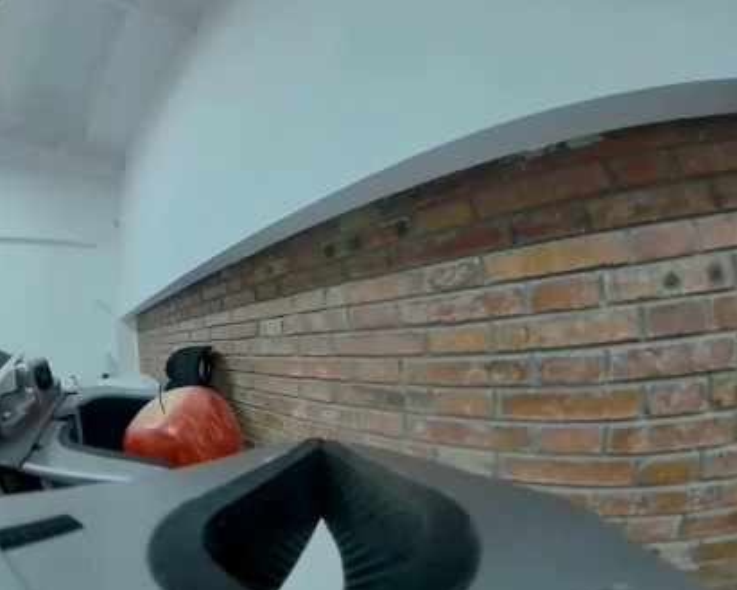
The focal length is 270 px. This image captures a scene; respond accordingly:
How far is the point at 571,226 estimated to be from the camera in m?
0.38

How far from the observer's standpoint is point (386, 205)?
21.99 inches

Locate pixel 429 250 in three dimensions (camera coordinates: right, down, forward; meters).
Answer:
(0.115, -0.084, 0.508)

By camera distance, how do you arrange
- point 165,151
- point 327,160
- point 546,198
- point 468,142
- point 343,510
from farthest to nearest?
point 165,151 > point 327,160 > point 546,198 > point 468,142 > point 343,510

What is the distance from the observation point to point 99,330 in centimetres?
154.2

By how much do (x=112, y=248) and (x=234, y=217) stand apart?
83.30 inches

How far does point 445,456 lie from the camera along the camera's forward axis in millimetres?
463

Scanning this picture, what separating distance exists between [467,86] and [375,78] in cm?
17.2

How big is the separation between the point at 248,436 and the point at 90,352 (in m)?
1.86

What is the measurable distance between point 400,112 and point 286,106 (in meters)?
0.32

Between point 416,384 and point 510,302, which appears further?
point 416,384

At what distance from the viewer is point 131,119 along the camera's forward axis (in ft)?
4.93

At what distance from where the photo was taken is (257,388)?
77.7cm

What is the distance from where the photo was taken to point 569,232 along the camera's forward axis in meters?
0.38

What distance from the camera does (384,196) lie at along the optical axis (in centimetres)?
51.0

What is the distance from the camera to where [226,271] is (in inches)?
35.31

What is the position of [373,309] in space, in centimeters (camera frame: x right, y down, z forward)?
(1.2, 3.0, 57.0)

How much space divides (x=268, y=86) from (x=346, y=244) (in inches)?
18.83

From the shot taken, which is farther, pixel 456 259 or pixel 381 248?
pixel 381 248

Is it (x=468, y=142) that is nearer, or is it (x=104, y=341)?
(x=468, y=142)

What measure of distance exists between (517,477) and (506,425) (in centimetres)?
9.9

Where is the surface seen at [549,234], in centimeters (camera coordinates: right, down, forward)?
(29.0, -9.9, 39.8)

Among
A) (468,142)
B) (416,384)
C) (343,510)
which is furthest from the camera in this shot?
(416,384)
